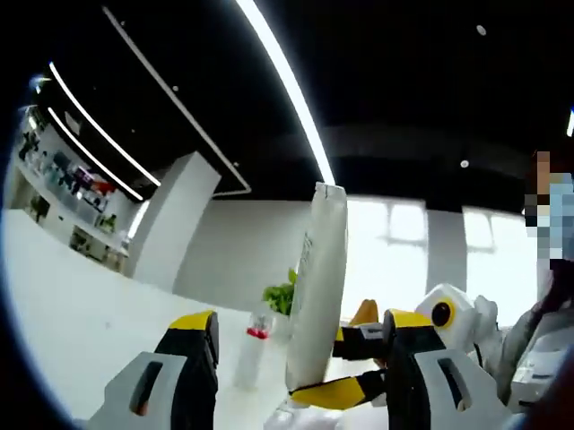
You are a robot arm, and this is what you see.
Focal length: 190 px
the surface at column 222, row 188 depth value: 3.75 meters
camera range to the surface at column 187, row 269: 3.37 meters
camera-to-surface at column 303, row 144 distance: 2.39 meters
distant one of the surface at column 177, row 256, the surface at column 236, row 251: the surface at column 236, row 251
estimated depth of the surface at column 420, row 146: 1.91 meters
